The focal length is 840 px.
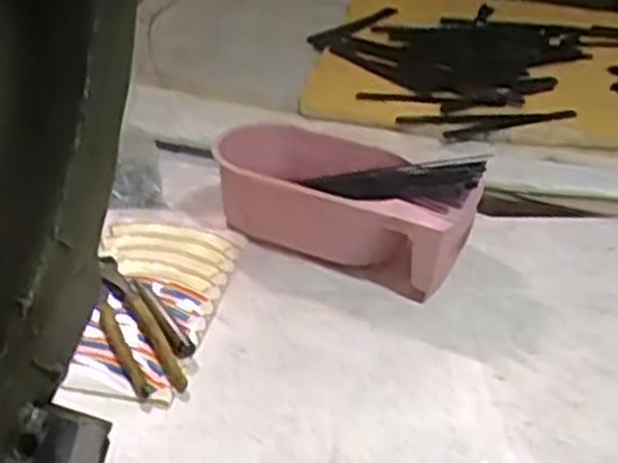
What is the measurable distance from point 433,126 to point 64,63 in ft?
3.04

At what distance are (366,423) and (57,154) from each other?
0.53m

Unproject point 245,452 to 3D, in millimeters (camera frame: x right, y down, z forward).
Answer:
(-51, 175, 661)

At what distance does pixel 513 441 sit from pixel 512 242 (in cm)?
29.1

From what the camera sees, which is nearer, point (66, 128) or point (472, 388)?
point (66, 128)

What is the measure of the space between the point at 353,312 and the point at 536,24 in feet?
2.74

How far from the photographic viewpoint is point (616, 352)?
0.80 m

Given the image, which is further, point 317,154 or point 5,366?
point 317,154

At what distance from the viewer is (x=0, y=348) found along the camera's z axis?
21.0cm

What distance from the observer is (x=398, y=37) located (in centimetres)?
124.7

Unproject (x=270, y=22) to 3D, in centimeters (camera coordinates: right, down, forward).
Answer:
(-5.5, -30.0, 121.1)

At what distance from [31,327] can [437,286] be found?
2.104ft

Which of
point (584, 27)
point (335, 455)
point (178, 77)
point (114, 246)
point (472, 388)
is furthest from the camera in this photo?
point (584, 27)

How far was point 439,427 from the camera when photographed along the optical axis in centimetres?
69.9

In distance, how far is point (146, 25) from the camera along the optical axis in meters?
1.20

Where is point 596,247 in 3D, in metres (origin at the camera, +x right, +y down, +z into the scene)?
(0.323, 0.018, 0.931)

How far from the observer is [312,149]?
3.065 ft

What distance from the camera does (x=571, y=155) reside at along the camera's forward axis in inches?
43.20

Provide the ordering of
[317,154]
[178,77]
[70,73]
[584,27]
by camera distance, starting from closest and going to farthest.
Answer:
[70,73]
[317,154]
[178,77]
[584,27]

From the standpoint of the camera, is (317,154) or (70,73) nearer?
(70,73)

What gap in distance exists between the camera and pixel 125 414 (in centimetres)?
69.1

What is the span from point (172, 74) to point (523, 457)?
0.67m

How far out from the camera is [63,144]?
213 millimetres
